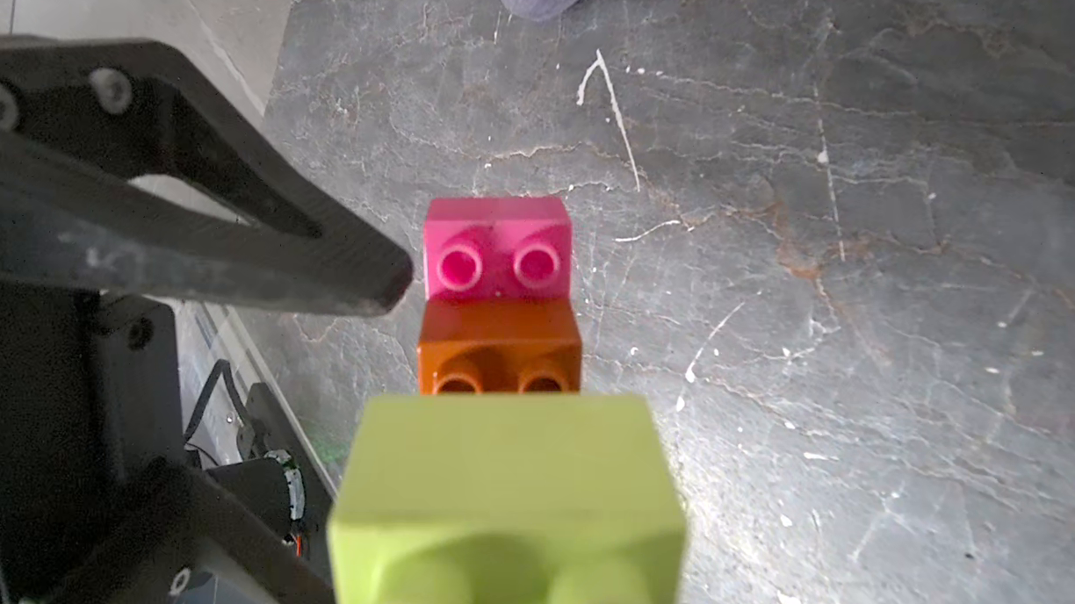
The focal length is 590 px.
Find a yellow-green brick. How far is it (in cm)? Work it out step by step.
Pixel: (508, 523)
Edge pixels: (336, 594), (675, 596)
Size in the image = √((675 - 336)² + (596 - 594)²) = 339 px
Physical size ≈ 3.6 cm
Distance from the camera = focal length · physical size / size in the image = 590 · 3.6 / 339 = 6.3 cm
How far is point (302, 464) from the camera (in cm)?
46.9
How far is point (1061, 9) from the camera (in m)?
0.171
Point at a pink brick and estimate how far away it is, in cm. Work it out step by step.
Pixel: (496, 245)
Edge pixels: (424, 249), (570, 248)
Size in the image = √((570 - 424)² + (249 - 248)²) = 146 px
Physical size ≈ 3.0 cm
Distance from the camera = focal length · physical size / size in the image = 590 · 3.0 / 146 = 12.1 cm
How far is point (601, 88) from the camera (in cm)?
28.3
